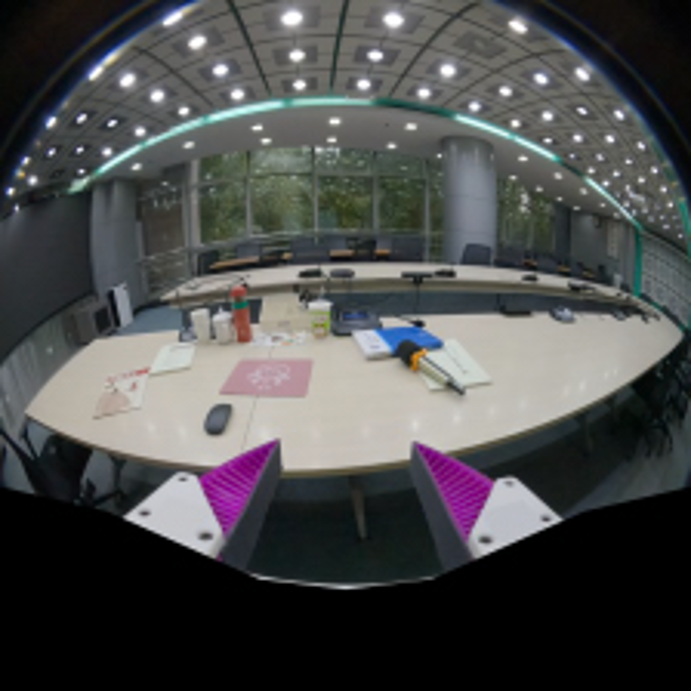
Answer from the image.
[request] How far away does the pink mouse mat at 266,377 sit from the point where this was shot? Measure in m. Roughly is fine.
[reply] 0.8 metres
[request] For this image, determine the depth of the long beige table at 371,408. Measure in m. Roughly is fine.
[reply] 0.7 metres
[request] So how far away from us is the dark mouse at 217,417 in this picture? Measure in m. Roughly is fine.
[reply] 0.6 metres
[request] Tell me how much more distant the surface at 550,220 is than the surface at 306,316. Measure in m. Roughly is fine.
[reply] 4.7 metres
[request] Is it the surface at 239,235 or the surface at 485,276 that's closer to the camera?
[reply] The surface at 485,276
